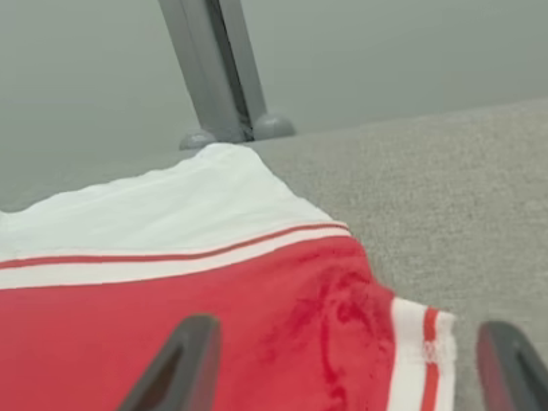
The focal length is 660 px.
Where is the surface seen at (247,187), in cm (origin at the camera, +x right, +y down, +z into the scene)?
(-1.1, -0.7, 28.4)

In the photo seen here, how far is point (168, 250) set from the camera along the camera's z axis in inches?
9.62

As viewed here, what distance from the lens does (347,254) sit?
20.5 centimetres

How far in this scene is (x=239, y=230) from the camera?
0.245m

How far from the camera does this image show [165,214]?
277 mm

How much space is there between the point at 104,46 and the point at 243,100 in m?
0.128

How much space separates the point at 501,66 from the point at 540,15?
0.172 ft

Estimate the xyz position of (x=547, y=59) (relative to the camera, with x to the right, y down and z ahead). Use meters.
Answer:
(0.242, -0.130, 0.579)

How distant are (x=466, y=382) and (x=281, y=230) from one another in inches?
3.66

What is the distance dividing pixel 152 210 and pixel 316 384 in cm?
14.5

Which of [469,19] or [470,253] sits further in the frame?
[469,19]

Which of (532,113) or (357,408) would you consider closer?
(357,408)

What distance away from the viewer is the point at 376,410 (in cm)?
14.9

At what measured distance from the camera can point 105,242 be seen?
264 millimetres

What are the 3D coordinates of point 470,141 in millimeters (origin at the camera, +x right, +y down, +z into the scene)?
(86, -28, 286)

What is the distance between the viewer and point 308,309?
184 millimetres

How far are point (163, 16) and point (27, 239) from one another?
36.1 centimetres

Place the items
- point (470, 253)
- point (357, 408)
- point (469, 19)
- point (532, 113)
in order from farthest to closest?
point (469, 19) → point (532, 113) → point (470, 253) → point (357, 408)

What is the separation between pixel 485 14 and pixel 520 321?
17.91 inches

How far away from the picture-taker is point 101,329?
20.6cm

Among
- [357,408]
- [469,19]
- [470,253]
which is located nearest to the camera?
[357,408]

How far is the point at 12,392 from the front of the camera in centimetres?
19.1

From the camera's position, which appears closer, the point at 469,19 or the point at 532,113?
the point at 532,113
